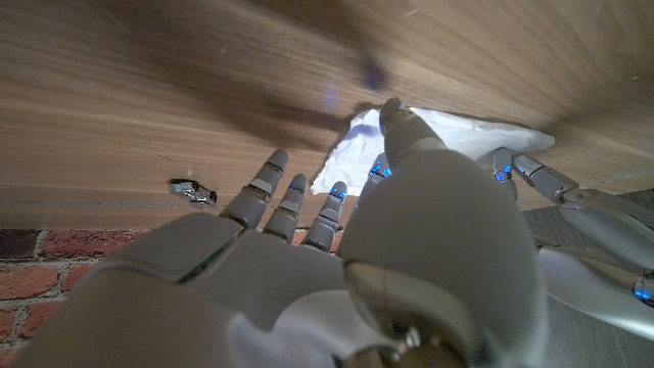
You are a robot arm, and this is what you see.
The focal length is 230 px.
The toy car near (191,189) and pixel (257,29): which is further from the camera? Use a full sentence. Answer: Out of the toy car near (191,189) and pixel (257,29), the one further from the camera is the toy car near (191,189).
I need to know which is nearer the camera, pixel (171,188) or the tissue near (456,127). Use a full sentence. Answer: Out of pixel (171,188) and the tissue near (456,127), closest to the camera is the tissue near (456,127).
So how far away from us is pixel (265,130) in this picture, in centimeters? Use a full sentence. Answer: Along the camera's viewing axis, pixel (265,130) is 17.9 cm out.
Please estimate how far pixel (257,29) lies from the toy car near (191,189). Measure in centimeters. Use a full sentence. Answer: The estimated distance from the toy car near (191,189) to pixel (257,29) is 22.1 cm.
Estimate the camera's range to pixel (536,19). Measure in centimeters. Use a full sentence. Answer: From where the picture was taken, pixel (536,19) is about 10.6 cm away.
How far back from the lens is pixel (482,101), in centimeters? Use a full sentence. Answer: Pixel (482,101) is at a depth of 16.1 cm.
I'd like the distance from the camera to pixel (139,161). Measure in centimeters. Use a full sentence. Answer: The z-distance from the camera to pixel (139,161) is 21.3 cm.
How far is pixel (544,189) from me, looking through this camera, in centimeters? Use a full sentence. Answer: Pixel (544,189) sits 21.1 cm from the camera.
